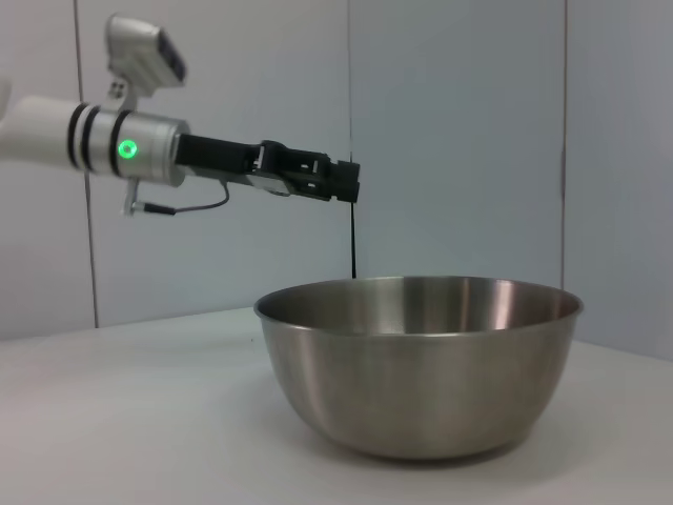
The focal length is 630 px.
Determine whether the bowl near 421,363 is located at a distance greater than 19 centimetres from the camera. Yep
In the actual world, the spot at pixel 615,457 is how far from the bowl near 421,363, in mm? Approx. 151 millimetres
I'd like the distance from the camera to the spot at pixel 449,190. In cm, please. Approx. 81.1 centimetres
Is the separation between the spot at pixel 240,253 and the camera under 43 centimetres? Nope
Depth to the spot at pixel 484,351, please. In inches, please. Approx. 13.5 inches
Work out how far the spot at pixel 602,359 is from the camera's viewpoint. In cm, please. Approx. 61.3 centimetres
